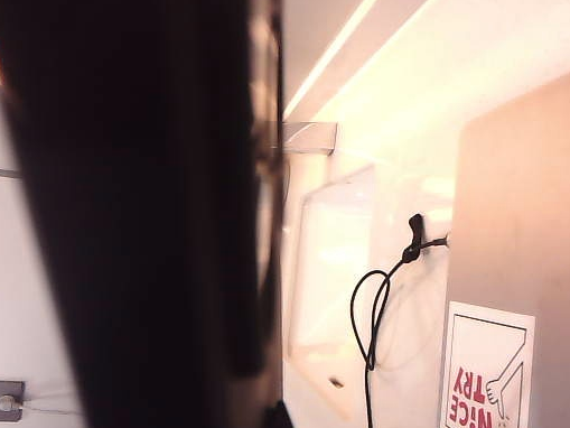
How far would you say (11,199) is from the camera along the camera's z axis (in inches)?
43.96

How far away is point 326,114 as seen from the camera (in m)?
0.89

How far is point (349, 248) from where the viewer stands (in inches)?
26.30

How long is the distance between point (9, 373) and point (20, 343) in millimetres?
70

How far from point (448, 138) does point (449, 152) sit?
15mm

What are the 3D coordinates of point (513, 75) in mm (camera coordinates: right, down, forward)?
(162, -98, 361)

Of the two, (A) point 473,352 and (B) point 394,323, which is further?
(B) point 394,323

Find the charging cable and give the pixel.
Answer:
(371, 331)

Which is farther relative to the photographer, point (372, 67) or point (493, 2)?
point (372, 67)

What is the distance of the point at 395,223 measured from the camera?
0.53 metres

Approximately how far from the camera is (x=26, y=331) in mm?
1125

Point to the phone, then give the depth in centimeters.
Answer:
(136,229), 5.3 centimeters

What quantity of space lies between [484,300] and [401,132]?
0.27 m

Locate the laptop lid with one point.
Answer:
(560, 251)

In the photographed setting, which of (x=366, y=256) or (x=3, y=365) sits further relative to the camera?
(x=3, y=365)

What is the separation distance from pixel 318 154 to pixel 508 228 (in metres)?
0.55

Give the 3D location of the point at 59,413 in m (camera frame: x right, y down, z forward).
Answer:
(-0.498, 0.443, 1.135)

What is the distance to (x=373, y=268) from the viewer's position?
1.887ft

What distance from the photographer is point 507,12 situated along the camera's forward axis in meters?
0.38

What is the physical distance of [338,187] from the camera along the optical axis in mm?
758
